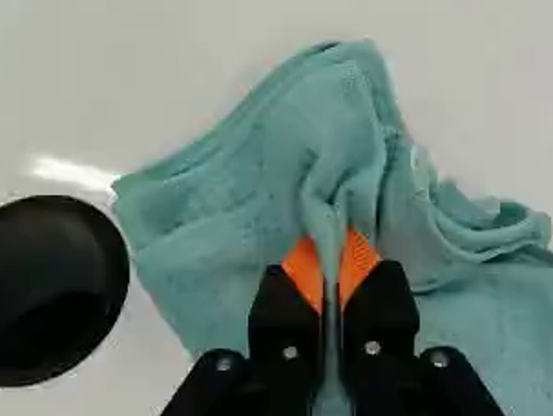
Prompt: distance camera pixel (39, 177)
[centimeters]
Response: Pixel (39, 177) sits about 24.4 centimeters away.

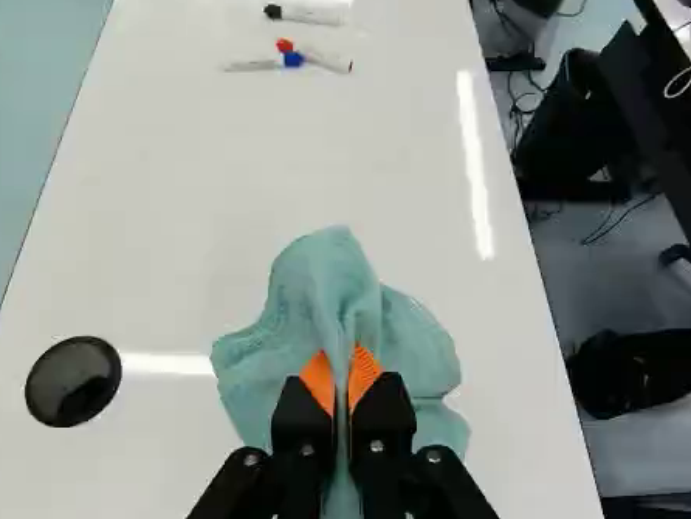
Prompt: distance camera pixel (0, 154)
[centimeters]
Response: Pixel (0, 154) sits about 131.1 centimeters away.

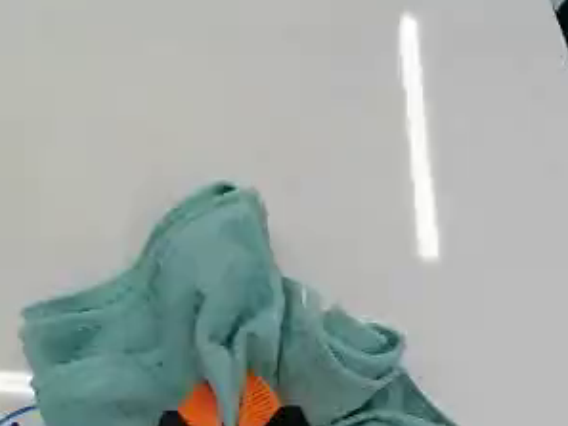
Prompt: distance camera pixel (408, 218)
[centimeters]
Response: Pixel (408, 218) sits about 29.3 centimeters away.

